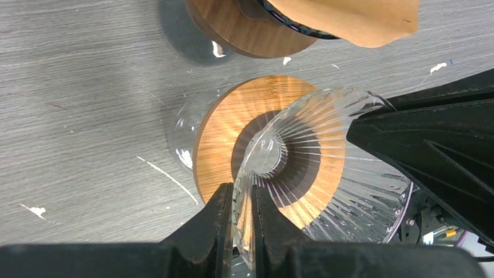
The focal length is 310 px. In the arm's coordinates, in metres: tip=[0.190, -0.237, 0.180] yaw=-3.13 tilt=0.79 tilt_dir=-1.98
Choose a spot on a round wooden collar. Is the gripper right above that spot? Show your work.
Round wooden collar: pixel (252, 103)
Spot straight below the gripper: (221, 180)
Error right in the picture ≈ 0.018 m
Error up in the picture ≈ 0.043 m
Picture right, in the arm's axes = (cos(yaw), sin(yaw)) = (cos(-3.13), sin(-3.13)) = (-1.000, -0.012)
Picture up, in the arm's axes = (-sin(yaw), cos(yaw)) = (0.012, -1.000)
Move = error right × picture right + error up × picture up = 0.018 × (-1.000, -0.012) + 0.043 × (0.012, -1.000) = (-0.017, -0.043) m
New position = tip + move = (0.190, -0.237) + (-0.017, -0.043) = (0.173, -0.280) m
Length of the move = √((-0.017)² + (-0.043)²) = 0.046 m
Lined up (within 0.02 m)? 0.046 ≥ 0.02, so no
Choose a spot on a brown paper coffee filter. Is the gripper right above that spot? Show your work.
Brown paper coffee filter: pixel (364, 11)
Spot straight below the gripper: (221, 180)
Error right in the picture ≈ 0.035 m
Error up in the picture ≈ 0.077 m
Picture right, in the arm's axes = (cos(yaw), sin(yaw)) = (cos(-3.13), sin(-3.13)) = (-1.000, -0.012)
Picture up, in the arm's axes = (-sin(yaw), cos(yaw)) = (0.012, -1.000)
Move = error right × picture right + error up × picture up = 0.035 × (-1.000, -0.012) + 0.077 × (0.012, -1.000) = (-0.034, -0.077) m
New position = tip + move = (0.190, -0.237) + (-0.034, -0.077) = (0.156, -0.314) m
Length of the move = √((-0.034)² + (-0.077)²) = 0.084 m
Lined up (within 0.02 m)? 0.084 ≥ 0.02, so no
